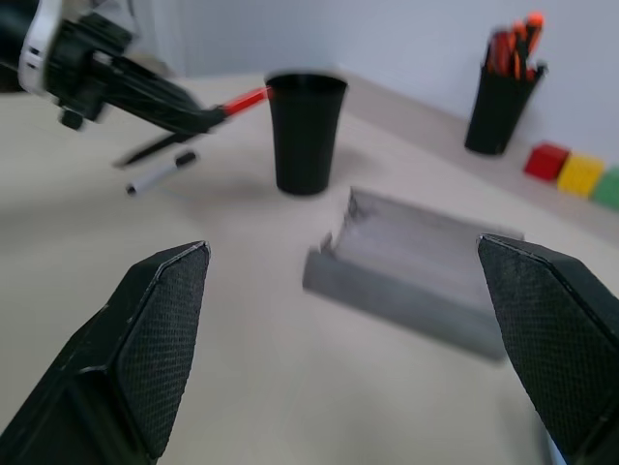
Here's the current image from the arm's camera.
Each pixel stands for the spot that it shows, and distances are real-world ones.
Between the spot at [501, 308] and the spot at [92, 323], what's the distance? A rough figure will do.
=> From the spot at [501, 308] to the spot at [92, 323] it is 9 centimetres.
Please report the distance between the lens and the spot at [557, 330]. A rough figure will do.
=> In camera coordinates, the spot at [557, 330] has a depth of 7 centimetres.
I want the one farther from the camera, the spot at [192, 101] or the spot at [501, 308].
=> Comparing how far the spot at [192, 101] and the spot at [501, 308] are from the camera, the farther is the spot at [192, 101].
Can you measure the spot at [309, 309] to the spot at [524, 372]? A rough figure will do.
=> The spot at [309, 309] and the spot at [524, 372] are 21 centimetres apart.
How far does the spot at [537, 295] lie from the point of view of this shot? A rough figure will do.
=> The spot at [537, 295] is at a depth of 8 centimetres.
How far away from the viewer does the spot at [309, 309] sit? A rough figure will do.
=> The spot at [309, 309] lies at roughly 28 centimetres from the camera.
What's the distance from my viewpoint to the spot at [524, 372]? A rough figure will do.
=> From the viewpoint of this photo, the spot at [524, 372] is 8 centimetres away.
